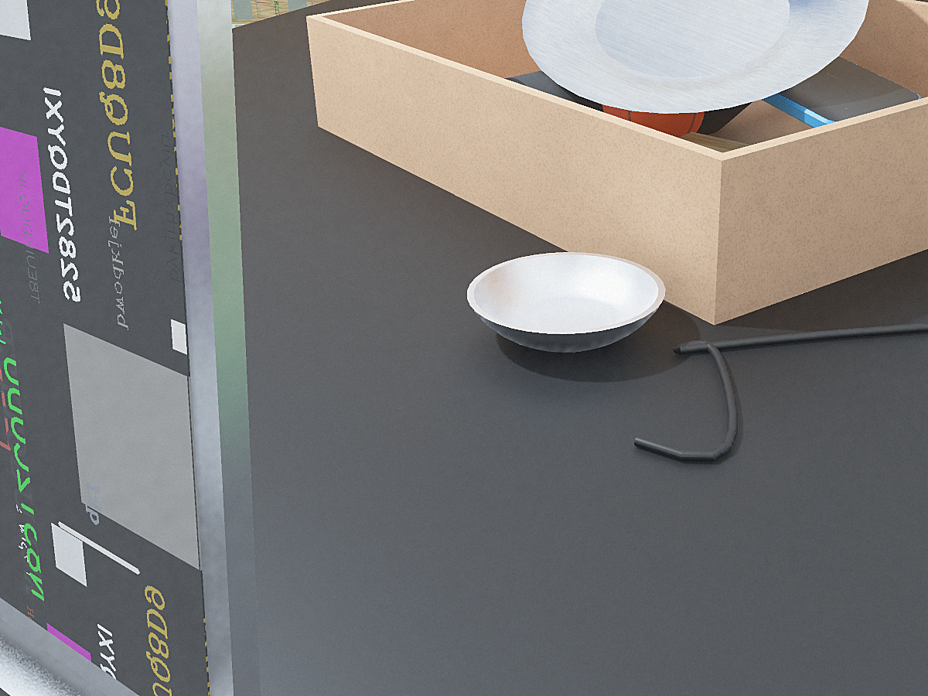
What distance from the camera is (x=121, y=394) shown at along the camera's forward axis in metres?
0.278

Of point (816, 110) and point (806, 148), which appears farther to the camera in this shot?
point (816, 110)

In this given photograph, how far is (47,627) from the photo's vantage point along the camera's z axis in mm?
336

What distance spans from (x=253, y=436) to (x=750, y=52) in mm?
377

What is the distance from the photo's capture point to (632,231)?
562 millimetres

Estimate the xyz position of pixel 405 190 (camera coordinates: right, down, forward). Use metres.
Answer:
(-0.034, -0.092, 0.710)

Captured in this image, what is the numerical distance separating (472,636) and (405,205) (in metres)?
0.373

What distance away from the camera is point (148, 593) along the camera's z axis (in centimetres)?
29.4

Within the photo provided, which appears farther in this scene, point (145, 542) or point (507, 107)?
point (507, 107)

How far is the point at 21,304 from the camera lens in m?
0.297

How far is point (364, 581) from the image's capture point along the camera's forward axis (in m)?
0.382

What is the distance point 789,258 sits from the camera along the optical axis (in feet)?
1.776

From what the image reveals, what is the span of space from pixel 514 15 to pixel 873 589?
61.2cm

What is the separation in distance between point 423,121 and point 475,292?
21.0 centimetres

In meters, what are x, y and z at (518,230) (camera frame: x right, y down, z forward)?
(0.029, -0.063, 0.644)

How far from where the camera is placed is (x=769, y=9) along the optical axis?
0.698 m

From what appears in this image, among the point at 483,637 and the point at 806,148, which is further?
the point at 806,148

